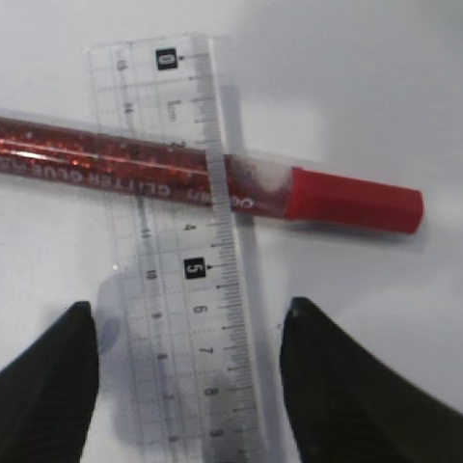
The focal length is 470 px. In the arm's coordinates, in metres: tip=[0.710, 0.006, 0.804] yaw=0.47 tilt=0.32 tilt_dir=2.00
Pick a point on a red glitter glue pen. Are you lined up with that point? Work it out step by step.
Red glitter glue pen: at (265, 188)
Where the gripper would land: (186, 312)
Offset right in the picture ≈ 0.019 m
Offset up in the picture ≈ 0.032 m
Picture right, in the arm's axes = (cos(yaw), sin(yaw)) = (cos(0.47), sin(0.47)) = (0.892, 0.453)
Picture up, in the arm's axes = (-sin(yaw), cos(yaw)) = (-0.453, 0.892)
Move = offset right × picture right + offset up × picture up = 0.019 × (0.892, 0.453) + 0.032 × (-0.453, 0.892) = (0.002, 0.037) m
Target = tip + move = (0.710, 0.006) + (0.002, 0.037) = (0.712, 0.043) m
Length of the move = √(0.002² + 0.037²) = 0.037 m
Lined up (within 0.02 m)? 0.037 ≥ 0.02, so no
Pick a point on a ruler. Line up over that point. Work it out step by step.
Ruler: at (193, 412)
Where the gripper would land: (186, 312)
Offset right in the picture ≈ 0.002 m
Offset up in the picture ≈ -0.025 m
Picture right, in the arm's axes = (cos(yaw), sin(yaw)) = (cos(0.47), sin(0.47)) = (0.892, 0.453)
Picture up, in the arm's axes = (-sin(yaw), cos(yaw)) = (-0.453, 0.892)
Move = offset right × picture right + offset up × picture up = 0.002 × (0.892, 0.453) + (-0.025) × (-0.453, 0.892) = (0.013, -0.021) m
Target = tip + move = (0.710, 0.006) + (0.013, -0.021) = (0.723, -0.015) m
Length of the move = √(0.013² + (-0.021)²) = 0.025 m
Already lined up (within 0.02 m)? 0.025 ≥ 0.02, so no
